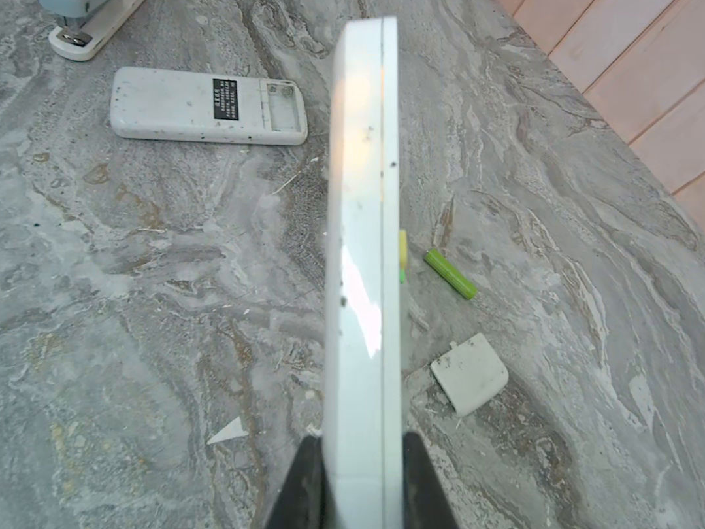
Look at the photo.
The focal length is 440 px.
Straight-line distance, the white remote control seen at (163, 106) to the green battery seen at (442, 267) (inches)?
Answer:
8.7 inches
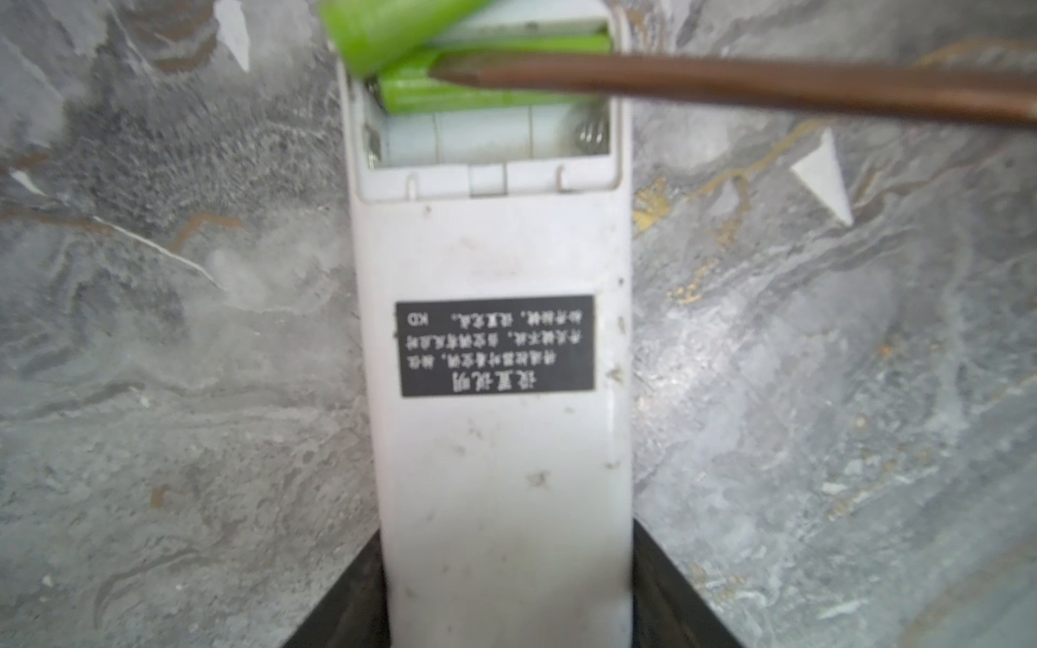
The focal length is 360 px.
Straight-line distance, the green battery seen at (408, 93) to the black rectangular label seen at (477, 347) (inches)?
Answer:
1.8 inches
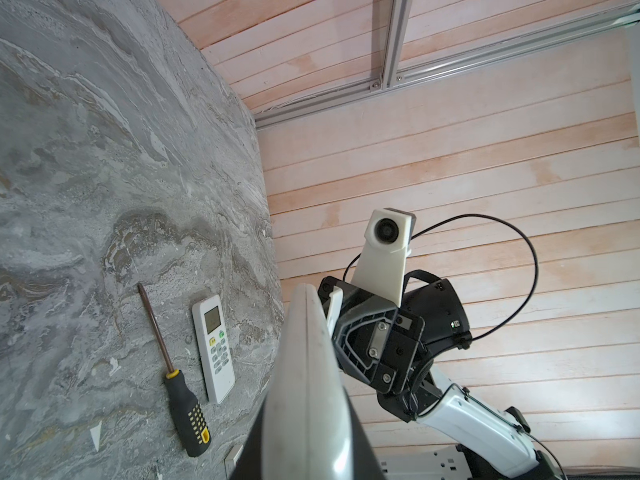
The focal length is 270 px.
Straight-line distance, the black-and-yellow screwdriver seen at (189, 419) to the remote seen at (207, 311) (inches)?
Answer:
4.7 inches
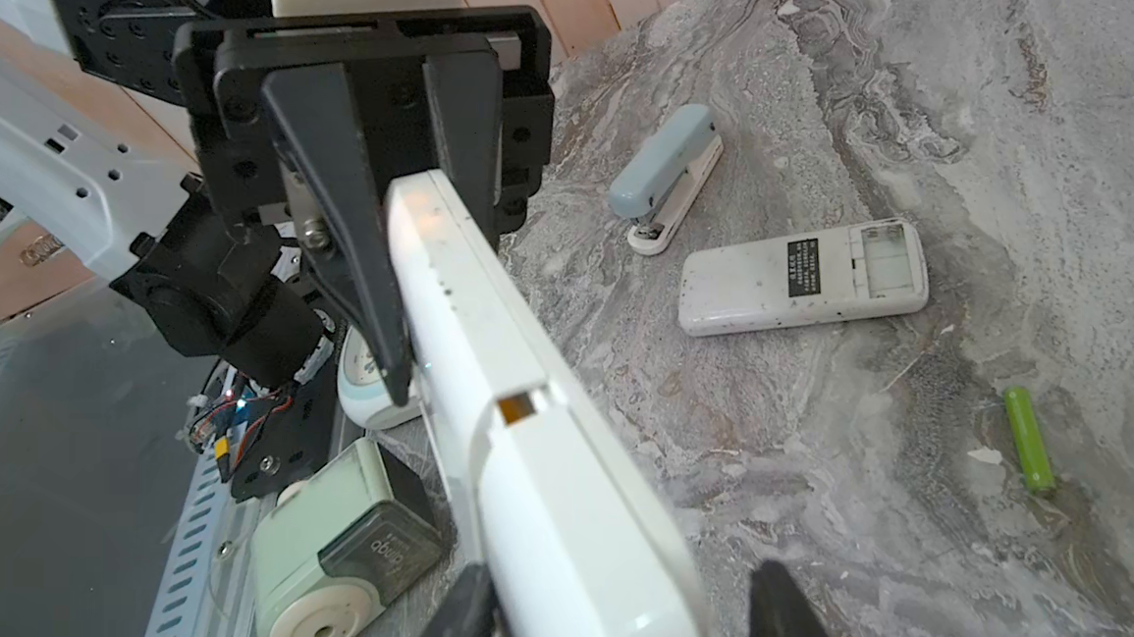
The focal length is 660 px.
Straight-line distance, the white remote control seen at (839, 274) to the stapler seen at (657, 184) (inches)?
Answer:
5.0 inches
